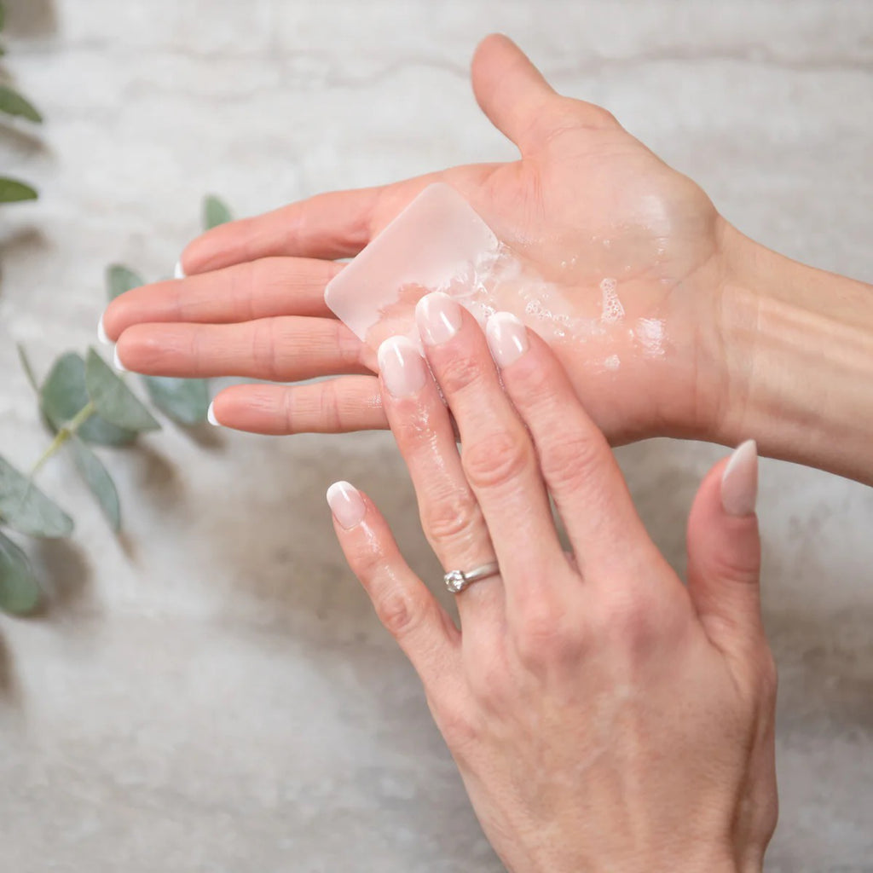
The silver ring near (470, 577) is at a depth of 369 millimetres.
